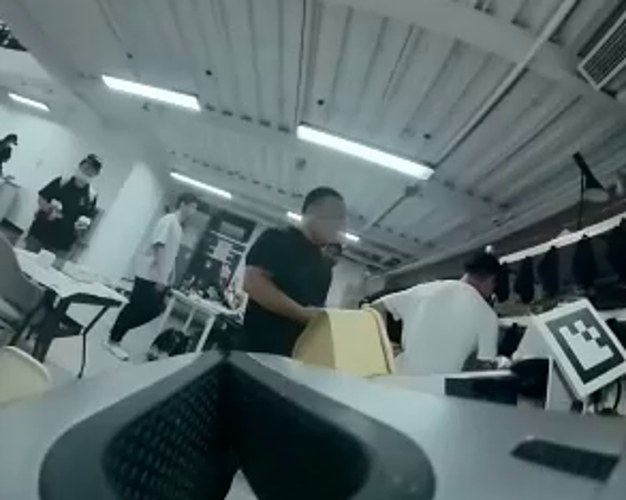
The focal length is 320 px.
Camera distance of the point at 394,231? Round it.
~555 cm.
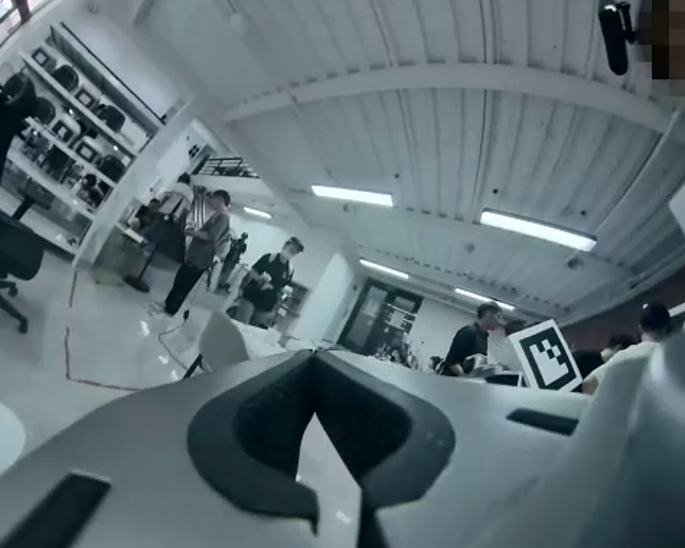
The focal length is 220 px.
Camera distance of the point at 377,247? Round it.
~503 cm.
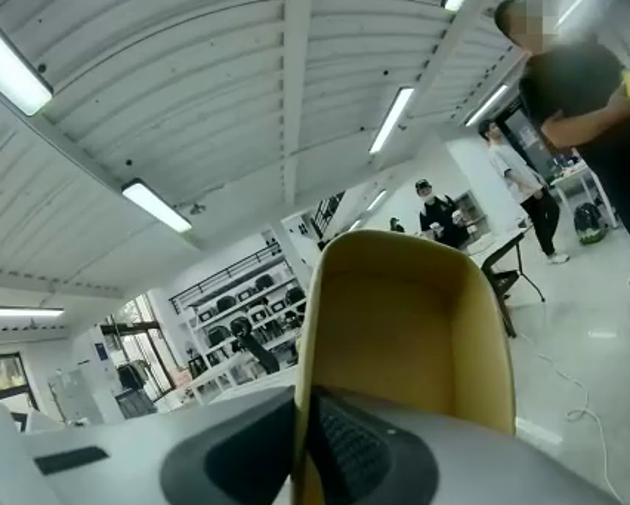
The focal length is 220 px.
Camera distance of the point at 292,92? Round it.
~196 cm.
